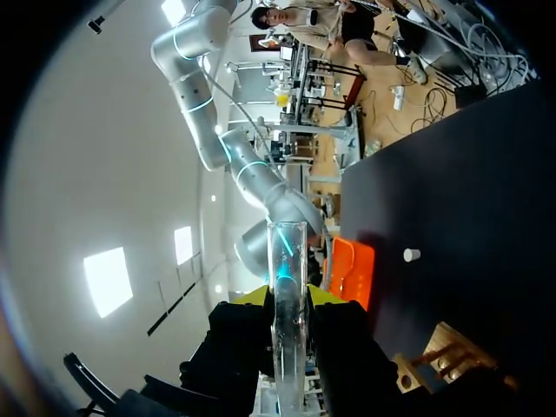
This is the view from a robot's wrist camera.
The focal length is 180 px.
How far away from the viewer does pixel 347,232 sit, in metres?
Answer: Around 0.591 m.
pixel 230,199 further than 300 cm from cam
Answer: Yep
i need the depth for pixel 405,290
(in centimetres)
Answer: Its depth is about 27.9 cm.
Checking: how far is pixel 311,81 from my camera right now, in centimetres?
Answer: 315.6 cm.
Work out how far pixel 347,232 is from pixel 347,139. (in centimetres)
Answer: I'd say 191.1 cm.
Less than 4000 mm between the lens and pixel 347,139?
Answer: Yep
